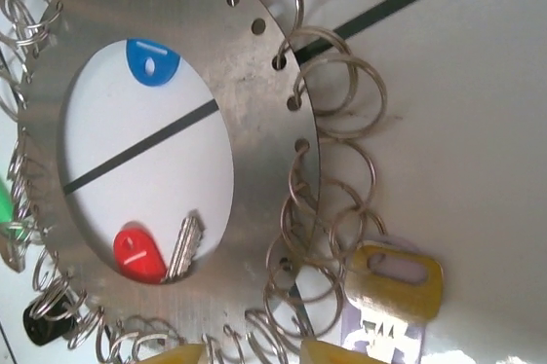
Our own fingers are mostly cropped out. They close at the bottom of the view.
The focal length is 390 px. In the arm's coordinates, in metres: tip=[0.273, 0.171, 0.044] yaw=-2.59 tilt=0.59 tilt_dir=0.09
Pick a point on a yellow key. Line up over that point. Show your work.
Yellow key: pixel (394, 279)
Spot straight below the gripper: (308, 309)
Offset right in the image ≈ 0.025 m
Offset up in the image ≈ 0.015 m
Image right, in the arm's axes = (cos(yaw), sin(yaw)) = (cos(-2.59), sin(-2.59)) = (-0.852, -0.524)
Image up, in the arm's axes = (-sin(yaw), cos(yaw)) = (0.524, -0.852)
Move = offset right × image right + offset up × image up = 0.025 × (-0.852, -0.524) + 0.015 × (0.524, -0.852) = (-0.013, -0.026) m
New position = tip + move = (0.273, 0.171) + (-0.013, -0.026) = (0.260, 0.145) m
Length of the move = √((-0.013)² + (-0.026)²) = 0.029 m
Already lined up (within 0.02 m)? 0.029 ≥ 0.02, so no
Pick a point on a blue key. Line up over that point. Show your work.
Blue key: pixel (150, 60)
Spot straight below the gripper: (308, 309)
Offset right in the image ≈ -0.055 m
Offset up in the image ≈ 0.080 m
Image right, in the arm's axes = (cos(yaw), sin(yaw)) = (cos(-2.59), sin(-2.59)) = (-0.852, -0.524)
Image up, in the arm's axes = (-sin(yaw), cos(yaw)) = (0.524, -0.852)
Move = offset right × image right + offset up × image up = -0.055 × (-0.852, -0.524) + 0.080 × (0.524, -0.852) = (0.089, -0.039) m
New position = tip + move = (0.273, 0.171) + (0.089, -0.039) = (0.362, 0.132) m
Length of the move = √(0.089² + (-0.039)²) = 0.097 m
Already lined up (within 0.02 m)? 0.097 ≥ 0.02, so no
